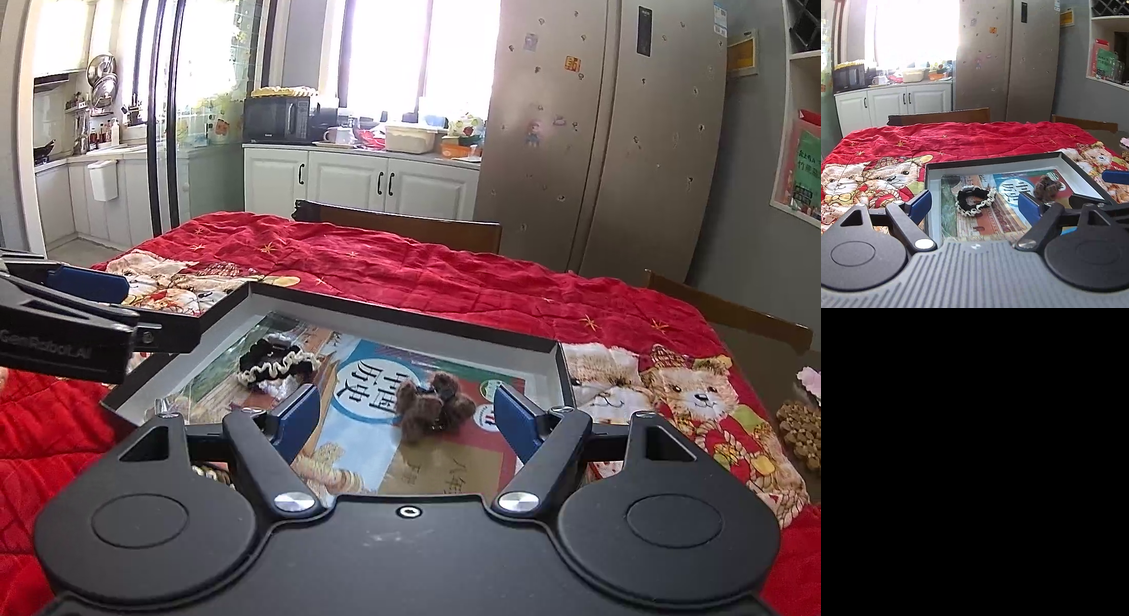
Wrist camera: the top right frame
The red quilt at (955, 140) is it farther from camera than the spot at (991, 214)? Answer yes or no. yes
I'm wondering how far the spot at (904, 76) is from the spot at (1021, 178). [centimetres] 170.5
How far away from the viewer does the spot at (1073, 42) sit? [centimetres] 112.2
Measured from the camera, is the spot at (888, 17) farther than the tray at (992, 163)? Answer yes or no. yes
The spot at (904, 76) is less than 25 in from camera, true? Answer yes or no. no
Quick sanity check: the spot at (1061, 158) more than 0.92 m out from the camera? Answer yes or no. no
